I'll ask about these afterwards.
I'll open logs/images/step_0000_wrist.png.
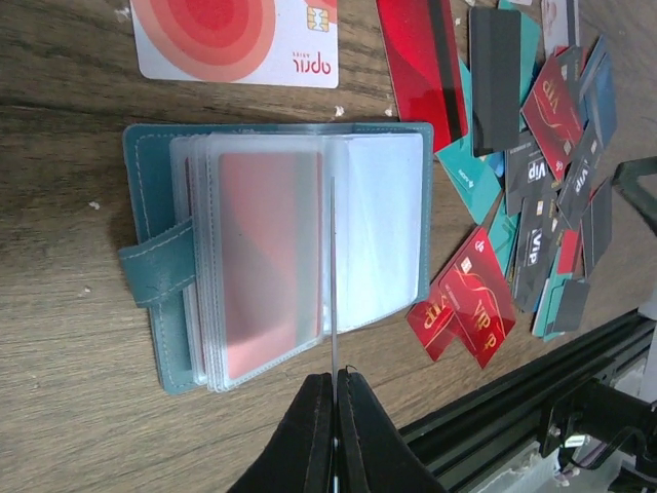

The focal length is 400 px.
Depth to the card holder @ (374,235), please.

About 202 mm from the camera.

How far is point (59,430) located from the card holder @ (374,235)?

Around 151 mm.

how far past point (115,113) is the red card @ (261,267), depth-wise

Looks like 23 mm.

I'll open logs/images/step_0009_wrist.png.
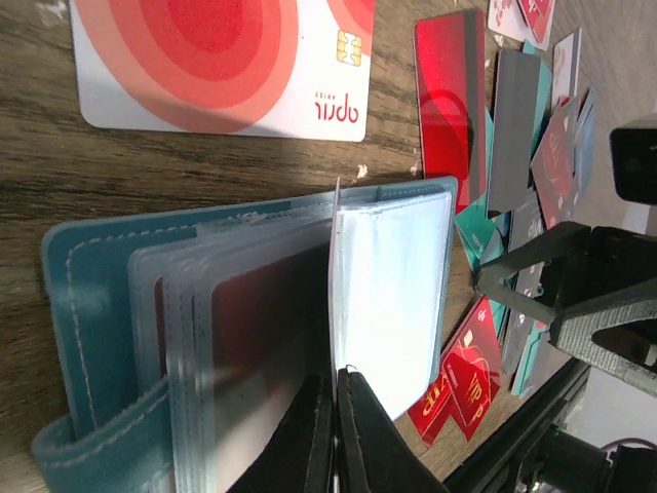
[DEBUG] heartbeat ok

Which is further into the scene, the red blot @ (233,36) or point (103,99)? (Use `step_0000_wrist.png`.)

The red blot @ (233,36) is the more distant one.

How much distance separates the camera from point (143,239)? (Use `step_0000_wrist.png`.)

About 142 mm from the camera.

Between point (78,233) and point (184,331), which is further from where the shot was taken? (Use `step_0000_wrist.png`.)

I'd go with point (184,331).

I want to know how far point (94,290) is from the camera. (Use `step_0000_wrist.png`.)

Looks like 139 mm.

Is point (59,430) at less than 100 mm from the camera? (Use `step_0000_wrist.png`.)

No

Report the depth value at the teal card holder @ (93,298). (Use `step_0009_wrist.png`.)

Maybe 80 mm.

